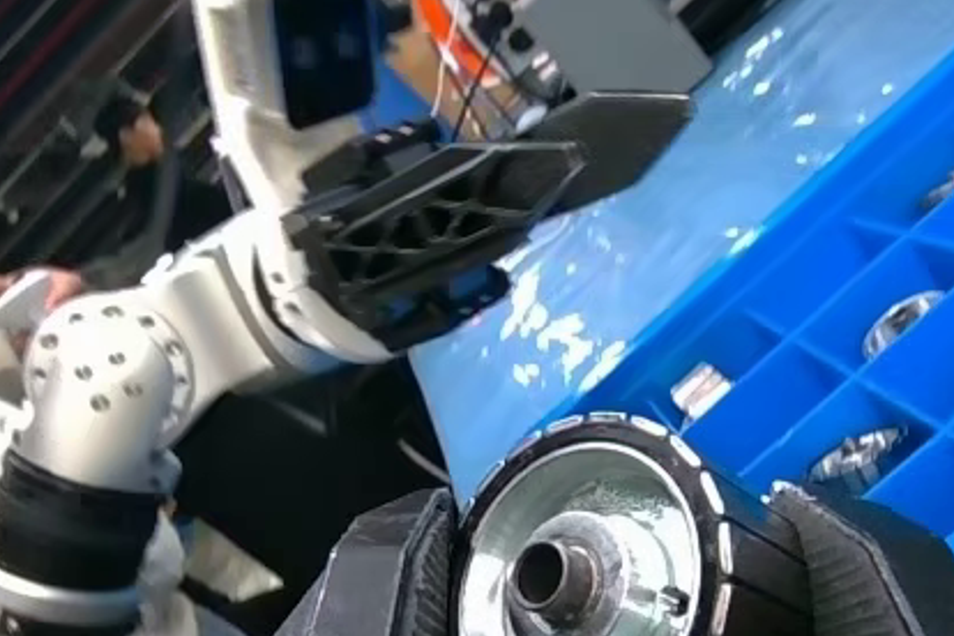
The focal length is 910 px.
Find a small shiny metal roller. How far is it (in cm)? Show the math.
Position in the image: (904, 312)
Opposite edges: (864, 354), (928, 290)
Apparent span = sqrt((928 - 864)^2 + (354 - 290)^2) = 91 px
Actual span: about 2.9 cm
Depth = focal length * actual span / apparent span = 910 * 2.9 / 91 = 29.0 cm
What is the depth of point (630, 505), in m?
0.090
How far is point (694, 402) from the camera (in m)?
0.345
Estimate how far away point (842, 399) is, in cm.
27.6
